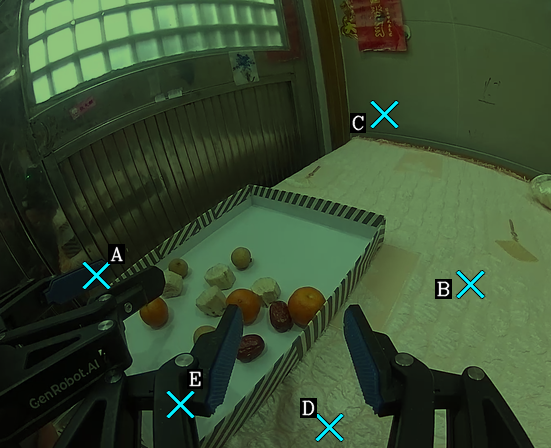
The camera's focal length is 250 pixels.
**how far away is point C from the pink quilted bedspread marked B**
Just about 0.679 metres.

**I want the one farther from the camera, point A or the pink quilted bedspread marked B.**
Looks like the pink quilted bedspread marked B.

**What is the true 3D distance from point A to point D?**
It comes to 0.204 metres.

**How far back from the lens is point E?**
0.050 metres from the camera.

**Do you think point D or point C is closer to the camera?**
That would be point D.

